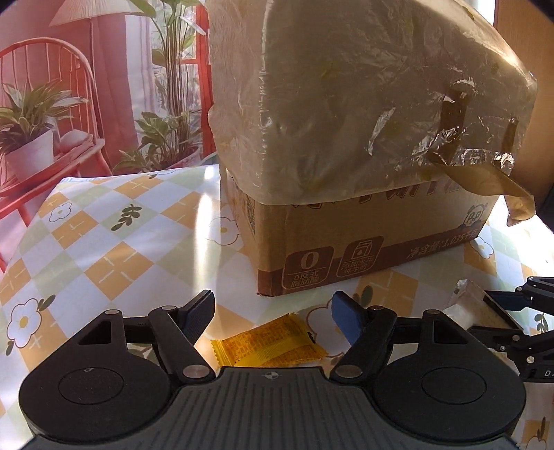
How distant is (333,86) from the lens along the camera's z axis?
0.320 ft

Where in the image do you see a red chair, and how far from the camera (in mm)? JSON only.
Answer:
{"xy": [85, 151], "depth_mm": 519}

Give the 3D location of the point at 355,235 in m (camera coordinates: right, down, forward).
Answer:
(0.056, 0.001, 0.171)

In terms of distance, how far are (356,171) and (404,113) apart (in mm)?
43

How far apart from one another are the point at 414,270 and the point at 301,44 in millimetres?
220

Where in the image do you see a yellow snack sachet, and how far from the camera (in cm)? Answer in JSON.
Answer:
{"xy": [268, 348], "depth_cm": 15.6}

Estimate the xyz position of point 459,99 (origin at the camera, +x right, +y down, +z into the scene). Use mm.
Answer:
(115, -83, 112)

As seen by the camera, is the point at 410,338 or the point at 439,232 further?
the point at 439,232

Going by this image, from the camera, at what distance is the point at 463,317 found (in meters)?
0.163

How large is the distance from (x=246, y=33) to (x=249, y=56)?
0.014m

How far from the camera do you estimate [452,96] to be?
0.361 feet

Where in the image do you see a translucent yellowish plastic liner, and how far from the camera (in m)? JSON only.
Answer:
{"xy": [363, 97], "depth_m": 0.103}

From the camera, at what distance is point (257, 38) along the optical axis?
0.086 meters

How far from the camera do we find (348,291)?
0.679 feet

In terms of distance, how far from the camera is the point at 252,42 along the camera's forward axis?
3.55 inches

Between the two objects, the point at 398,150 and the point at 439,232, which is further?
the point at 439,232

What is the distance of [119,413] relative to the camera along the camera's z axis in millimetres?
40

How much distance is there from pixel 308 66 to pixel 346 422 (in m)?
0.118

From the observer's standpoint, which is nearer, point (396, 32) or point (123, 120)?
point (396, 32)

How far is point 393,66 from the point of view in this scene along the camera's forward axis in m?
0.094
